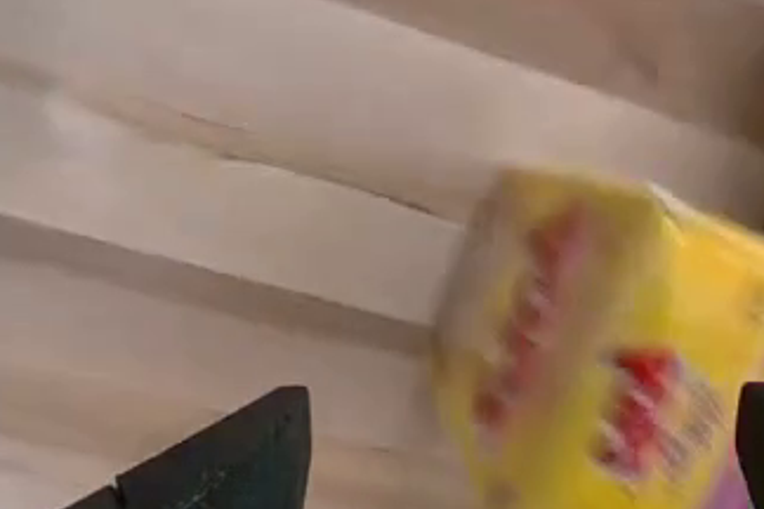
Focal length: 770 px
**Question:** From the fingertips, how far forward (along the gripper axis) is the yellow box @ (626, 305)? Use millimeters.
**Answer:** 29 millimeters

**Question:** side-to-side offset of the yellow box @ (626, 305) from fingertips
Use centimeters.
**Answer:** right by 1.8 centimeters

